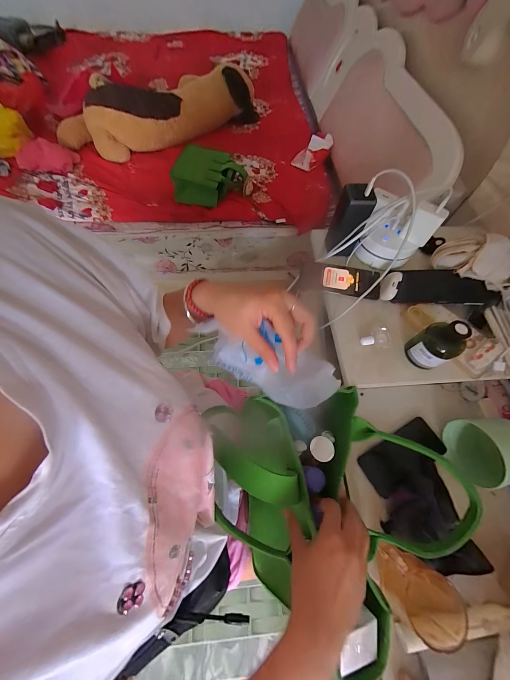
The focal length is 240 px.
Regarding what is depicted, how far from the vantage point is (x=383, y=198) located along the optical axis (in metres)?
0.455

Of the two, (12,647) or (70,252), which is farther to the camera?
(70,252)

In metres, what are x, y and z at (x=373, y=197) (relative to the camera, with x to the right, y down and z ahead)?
(0.203, -0.245, 0.420)

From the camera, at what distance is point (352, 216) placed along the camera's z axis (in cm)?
43.9

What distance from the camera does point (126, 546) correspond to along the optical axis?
16.7 centimetres

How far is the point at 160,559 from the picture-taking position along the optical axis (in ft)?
0.606

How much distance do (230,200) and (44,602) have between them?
1.037m

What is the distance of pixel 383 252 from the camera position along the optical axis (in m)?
0.491

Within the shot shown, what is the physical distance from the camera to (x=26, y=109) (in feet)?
3.720

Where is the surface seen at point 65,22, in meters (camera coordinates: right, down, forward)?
(-1.252, -2.101, 1.617)

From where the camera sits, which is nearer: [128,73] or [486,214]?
[486,214]

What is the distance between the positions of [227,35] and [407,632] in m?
3.095

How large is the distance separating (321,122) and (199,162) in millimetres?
771

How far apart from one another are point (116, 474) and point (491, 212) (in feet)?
2.768

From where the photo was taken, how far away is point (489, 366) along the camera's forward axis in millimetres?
407

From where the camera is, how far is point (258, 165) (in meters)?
1.077

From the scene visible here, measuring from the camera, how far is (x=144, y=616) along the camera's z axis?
0.166m

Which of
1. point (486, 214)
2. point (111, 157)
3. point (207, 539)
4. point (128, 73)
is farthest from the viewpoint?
point (128, 73)

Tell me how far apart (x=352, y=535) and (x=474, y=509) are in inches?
8.21

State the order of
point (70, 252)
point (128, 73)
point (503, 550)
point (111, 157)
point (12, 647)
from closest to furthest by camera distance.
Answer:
point (12, 647)
point (70, 252)
point (503, 550)
point (111, 157)
point (128, 73)

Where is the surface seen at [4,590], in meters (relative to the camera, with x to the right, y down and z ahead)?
(-0.125, 0.125, 0.122)

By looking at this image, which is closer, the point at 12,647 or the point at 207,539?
the point at 12,647

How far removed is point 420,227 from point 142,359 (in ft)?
1.683
